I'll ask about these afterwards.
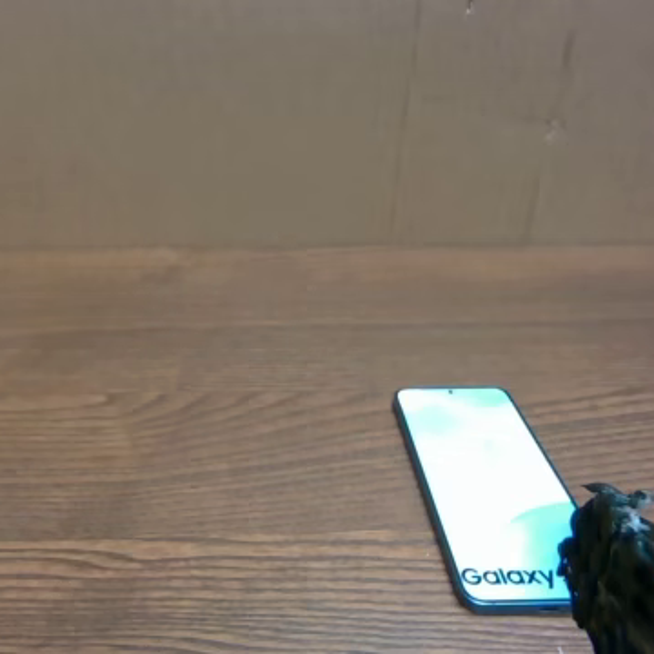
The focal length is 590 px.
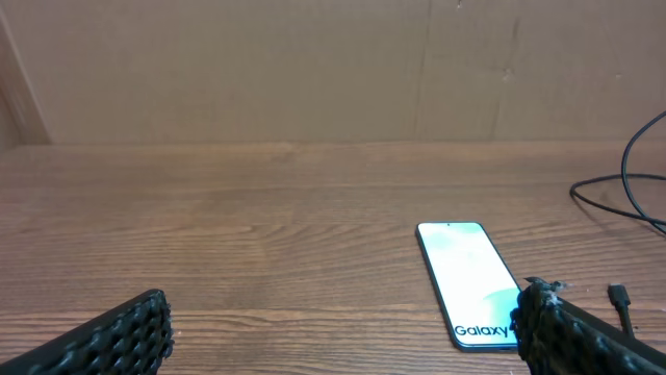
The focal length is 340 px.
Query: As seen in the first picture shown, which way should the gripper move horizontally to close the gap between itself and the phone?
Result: Right.
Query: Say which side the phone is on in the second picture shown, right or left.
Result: Right.
